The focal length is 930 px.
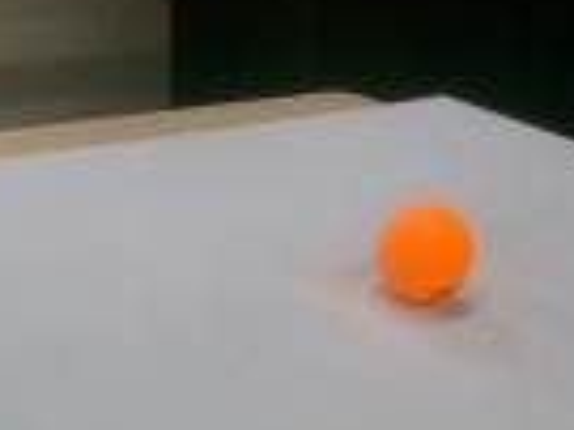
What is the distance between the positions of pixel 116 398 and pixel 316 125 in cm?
34.5

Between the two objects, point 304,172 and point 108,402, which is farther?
point 304,172

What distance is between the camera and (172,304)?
1.173ft

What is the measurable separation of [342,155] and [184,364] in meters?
0.268

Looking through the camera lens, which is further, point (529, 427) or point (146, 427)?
point (529, 427)

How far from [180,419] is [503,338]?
0.468 feet

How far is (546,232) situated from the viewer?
18.84 inches

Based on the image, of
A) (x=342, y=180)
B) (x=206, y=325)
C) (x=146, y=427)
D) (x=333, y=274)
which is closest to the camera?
(x=146, y=427)

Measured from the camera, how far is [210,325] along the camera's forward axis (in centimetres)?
34.4

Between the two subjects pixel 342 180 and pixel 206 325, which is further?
pixel 342 180

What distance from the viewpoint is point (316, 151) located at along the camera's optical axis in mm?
560

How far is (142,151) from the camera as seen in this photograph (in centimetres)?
52.1

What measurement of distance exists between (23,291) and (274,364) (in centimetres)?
10.3

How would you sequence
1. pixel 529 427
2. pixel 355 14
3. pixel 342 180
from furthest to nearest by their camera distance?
pixel 355 14
pixel 342 180
pixel 529 427

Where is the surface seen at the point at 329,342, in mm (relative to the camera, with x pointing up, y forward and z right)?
(-48, 343, 16)

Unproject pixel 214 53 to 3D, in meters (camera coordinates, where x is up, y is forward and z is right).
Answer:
(0.259, 1.541, -0.117)

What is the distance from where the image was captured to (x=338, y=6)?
1.440 meters

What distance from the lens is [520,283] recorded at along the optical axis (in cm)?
41.4

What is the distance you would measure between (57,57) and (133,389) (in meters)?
1.602

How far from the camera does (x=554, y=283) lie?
1.372 feet

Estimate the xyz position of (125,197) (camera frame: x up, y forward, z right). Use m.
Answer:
(0.008, 0.456, -0.079)

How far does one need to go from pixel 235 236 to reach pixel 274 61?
45.50 inches

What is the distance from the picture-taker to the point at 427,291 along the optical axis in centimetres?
36.8
